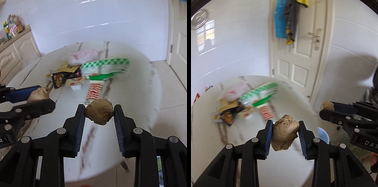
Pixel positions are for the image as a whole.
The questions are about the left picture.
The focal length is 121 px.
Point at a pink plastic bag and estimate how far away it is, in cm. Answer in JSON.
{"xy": [82, 55], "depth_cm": 35.7}
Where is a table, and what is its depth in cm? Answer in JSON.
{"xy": [138, 92], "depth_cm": 24.6}
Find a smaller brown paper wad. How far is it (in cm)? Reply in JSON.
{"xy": [99, 111], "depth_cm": 11.1}
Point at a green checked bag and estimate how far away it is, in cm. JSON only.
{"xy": [107, 67], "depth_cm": 29.6}
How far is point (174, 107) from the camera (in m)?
0.891
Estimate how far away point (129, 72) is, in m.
0.305
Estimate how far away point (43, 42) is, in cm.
132.6
